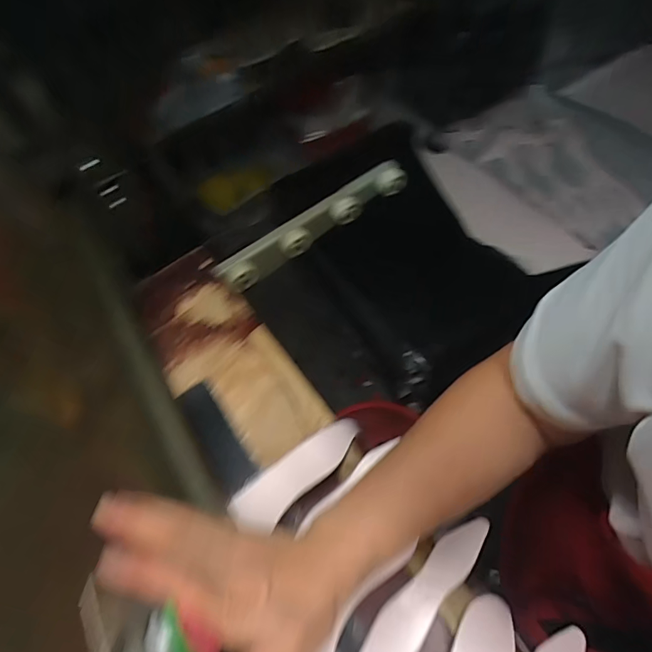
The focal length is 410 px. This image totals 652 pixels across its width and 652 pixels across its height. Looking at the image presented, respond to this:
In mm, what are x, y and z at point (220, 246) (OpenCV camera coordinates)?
(-424, -321, 1672)

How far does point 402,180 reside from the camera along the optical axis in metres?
0.735

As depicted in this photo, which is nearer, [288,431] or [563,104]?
[288,431]

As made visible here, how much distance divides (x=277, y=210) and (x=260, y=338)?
1.180m

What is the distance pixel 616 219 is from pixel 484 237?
13.91 inches

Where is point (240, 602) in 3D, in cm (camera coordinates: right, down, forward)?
(-5.0, 16.1, 24.0)

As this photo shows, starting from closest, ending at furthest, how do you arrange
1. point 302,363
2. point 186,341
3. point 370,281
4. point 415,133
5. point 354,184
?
point 186,341, point 354,184, point 370,281, point 415,133, point 302,363

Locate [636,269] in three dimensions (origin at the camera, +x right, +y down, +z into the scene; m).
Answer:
(0.154, -0.028, 0.205)

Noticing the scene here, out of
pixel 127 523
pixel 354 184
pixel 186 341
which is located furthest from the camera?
pixel 354 184

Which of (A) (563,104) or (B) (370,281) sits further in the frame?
(A) (563,104)

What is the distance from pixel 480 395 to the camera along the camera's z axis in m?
0.323

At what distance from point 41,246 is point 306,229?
1.270ft

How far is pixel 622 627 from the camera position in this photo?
408 mm

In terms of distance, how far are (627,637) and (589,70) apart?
2.077 metres

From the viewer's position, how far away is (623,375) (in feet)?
0.712

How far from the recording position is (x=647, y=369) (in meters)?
0.206

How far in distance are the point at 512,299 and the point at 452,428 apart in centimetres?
85.7

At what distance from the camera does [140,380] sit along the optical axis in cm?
49.2

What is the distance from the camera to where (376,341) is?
126.8cm

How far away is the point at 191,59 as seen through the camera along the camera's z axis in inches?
46.49

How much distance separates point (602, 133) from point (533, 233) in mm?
431

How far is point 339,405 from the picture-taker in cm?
151.7
